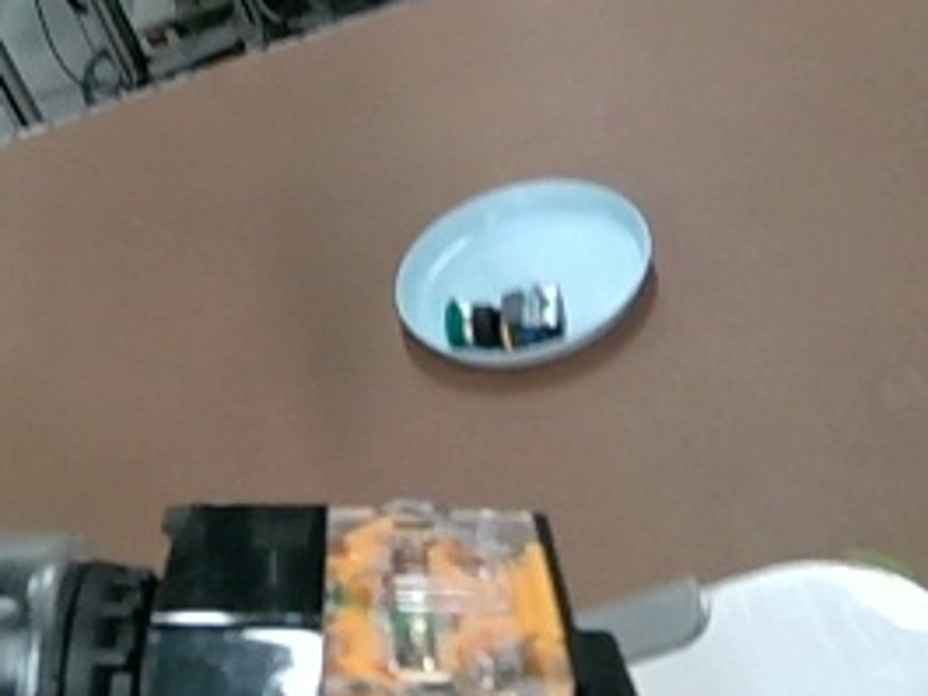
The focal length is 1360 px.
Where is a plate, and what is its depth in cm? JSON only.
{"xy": [565, 232], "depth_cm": 99.6}
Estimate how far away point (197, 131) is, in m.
1.30
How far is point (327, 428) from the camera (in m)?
0.92
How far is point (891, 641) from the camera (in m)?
0.51
